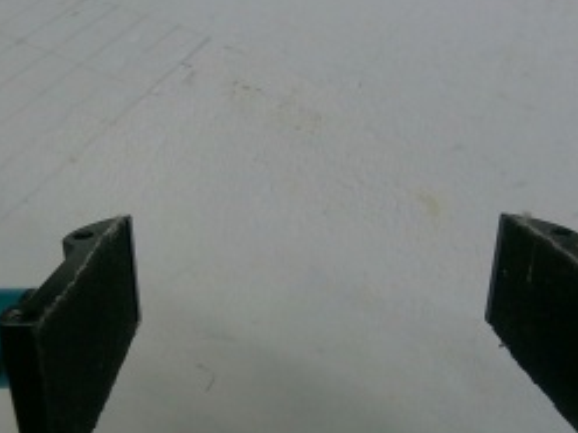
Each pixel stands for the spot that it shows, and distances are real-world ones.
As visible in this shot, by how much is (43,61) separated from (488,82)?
20.2 centimetres

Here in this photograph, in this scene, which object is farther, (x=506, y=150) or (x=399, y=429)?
(x=506, y=150)

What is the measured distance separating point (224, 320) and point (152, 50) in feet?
0.48

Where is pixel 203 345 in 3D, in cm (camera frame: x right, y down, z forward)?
(-2.5, 3.8, 14.5)

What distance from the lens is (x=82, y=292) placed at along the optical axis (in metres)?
0.08

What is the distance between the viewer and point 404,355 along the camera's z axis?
147 mm

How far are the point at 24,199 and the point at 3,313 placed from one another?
12.4 cm

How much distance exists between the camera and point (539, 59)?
0.24 meters

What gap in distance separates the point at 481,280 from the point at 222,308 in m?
0.08

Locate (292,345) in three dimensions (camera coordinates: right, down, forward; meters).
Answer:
(0.001, 0.038, 0.147)

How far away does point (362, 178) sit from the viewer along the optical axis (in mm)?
190

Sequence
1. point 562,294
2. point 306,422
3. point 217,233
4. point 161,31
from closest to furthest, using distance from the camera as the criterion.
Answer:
point 562,294 < point 306,422 < point 217,233 < point 161,31

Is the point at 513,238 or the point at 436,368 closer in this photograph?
the point at 513,238

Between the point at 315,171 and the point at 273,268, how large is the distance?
0.152ft

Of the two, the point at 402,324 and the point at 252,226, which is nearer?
the point at 402,324

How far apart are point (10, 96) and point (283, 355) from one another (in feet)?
0.54

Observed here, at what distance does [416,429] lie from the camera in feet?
0.44

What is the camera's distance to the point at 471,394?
141mm

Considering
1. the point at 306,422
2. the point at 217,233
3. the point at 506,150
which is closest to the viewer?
the point at 306,422

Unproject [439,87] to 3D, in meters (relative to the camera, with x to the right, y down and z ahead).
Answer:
(0.065, -0.056, 0.227)

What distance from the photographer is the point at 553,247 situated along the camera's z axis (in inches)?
3.34

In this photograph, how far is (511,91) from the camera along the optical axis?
0.23m

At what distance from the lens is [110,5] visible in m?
0.26
